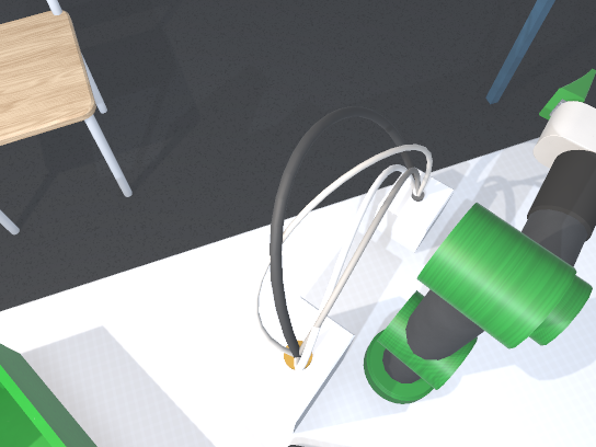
Taking the point at (488, 317) as the reference, the point at (0, 393) is farther away by 12 inches.
The camera depth at the point at (376, 378) is 24 inches.
Of the point at (307, 15) and the point at (366, 370), the camera is closer to the point at (366, 370).
